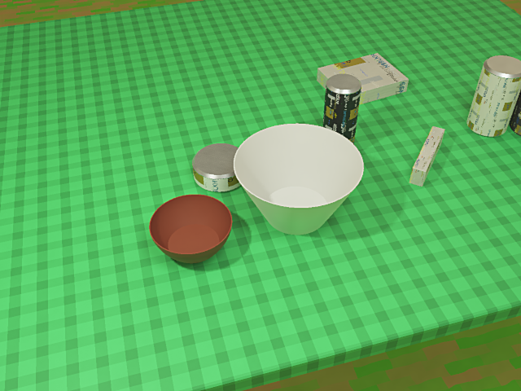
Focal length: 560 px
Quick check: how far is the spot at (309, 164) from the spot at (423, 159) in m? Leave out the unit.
0.179
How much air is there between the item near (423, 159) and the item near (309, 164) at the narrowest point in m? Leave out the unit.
0.118
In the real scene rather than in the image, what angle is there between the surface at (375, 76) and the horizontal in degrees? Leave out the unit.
0
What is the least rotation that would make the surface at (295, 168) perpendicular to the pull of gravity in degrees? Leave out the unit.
66
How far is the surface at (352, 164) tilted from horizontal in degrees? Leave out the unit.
67
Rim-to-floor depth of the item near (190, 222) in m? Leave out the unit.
0.040
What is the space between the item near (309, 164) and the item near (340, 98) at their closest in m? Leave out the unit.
0.044
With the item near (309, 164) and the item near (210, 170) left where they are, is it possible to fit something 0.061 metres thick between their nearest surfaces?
no
